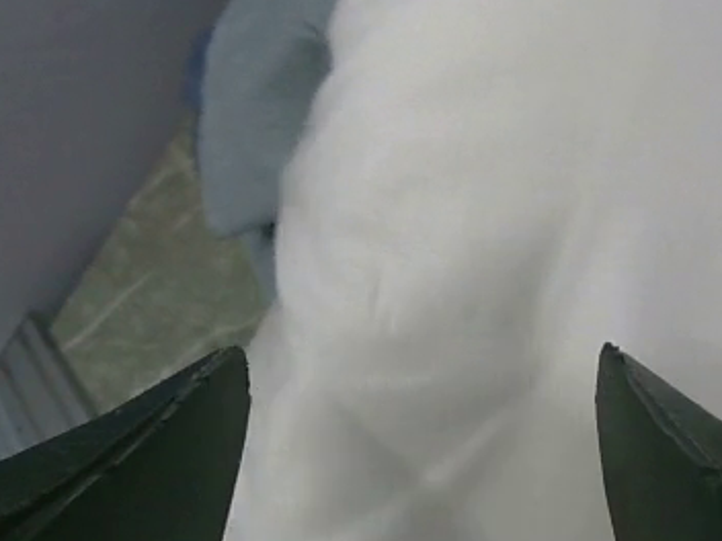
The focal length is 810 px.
lens-to-point at <132, 429> distance (millimetres)	106
the point at <181, 222> behind the point at <640, 496> (depth) (millimetres)	487
the point at <25, 191> z-depth (millimetres)	612
the point at <85, 376> depth (from camera) (millimetres)	625
true distance the point at <132, 429> to the point at <25, 191> (millimetres)	555
